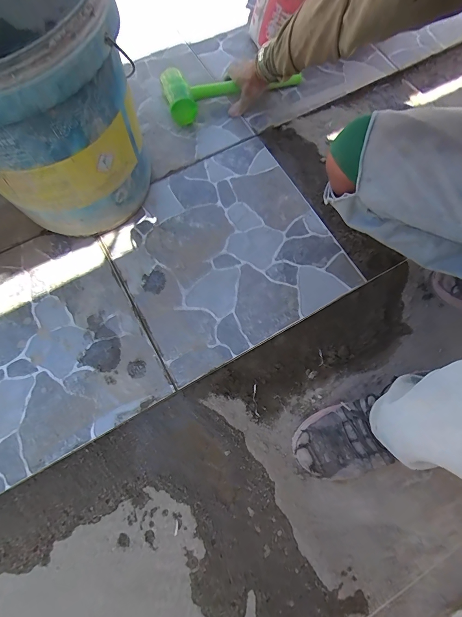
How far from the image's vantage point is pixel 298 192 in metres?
0.644

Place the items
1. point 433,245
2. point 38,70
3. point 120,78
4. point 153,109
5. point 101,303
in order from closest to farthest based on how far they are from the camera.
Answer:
1. point 38,70
2. point 120,78
3. point 433,245
4. point 101,303
5. point 153,109

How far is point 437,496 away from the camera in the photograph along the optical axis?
0.505 m

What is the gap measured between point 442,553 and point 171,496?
42.8 centimetres

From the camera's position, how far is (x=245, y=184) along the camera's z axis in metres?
0.643

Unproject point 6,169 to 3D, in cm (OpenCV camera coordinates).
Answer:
(-30.7, -19.0, 41.8)

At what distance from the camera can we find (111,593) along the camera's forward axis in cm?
44.4

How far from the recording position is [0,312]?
0.561 meters

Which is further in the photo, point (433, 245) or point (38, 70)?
point (433, 245)

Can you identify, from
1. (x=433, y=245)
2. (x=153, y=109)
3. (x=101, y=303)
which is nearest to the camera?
(x=433, y=245)

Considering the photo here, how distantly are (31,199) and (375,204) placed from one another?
51.7 centimetres

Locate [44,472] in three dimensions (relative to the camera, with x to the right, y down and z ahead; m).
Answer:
(-0.298, 0.262, 0.488)

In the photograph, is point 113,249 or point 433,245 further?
point 113,249

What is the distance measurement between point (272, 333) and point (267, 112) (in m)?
0.508

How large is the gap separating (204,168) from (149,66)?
1.009ft

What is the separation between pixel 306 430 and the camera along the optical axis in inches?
19.77

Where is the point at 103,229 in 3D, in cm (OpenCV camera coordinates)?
(-24.6, -15.3, 59.1)

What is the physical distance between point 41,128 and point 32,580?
2.048 ft

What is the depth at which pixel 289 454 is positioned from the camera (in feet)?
1.700

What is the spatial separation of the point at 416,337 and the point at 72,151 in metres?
0.651

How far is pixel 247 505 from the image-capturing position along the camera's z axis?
479 millimetres

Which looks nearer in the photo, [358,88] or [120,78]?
[120,78]

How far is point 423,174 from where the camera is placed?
394 millimetres
